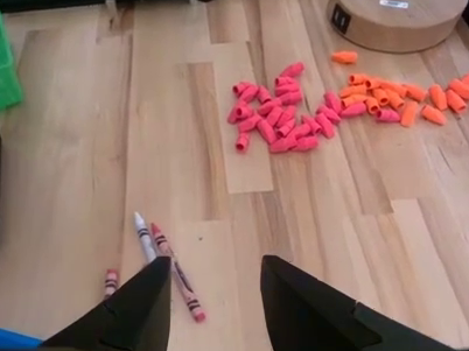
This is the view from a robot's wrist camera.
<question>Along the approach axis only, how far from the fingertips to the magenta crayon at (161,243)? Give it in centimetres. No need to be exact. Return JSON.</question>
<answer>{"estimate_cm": 19}</answer>
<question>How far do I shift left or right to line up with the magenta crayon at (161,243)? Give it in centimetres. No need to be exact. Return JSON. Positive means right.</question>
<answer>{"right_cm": -3}</answer>
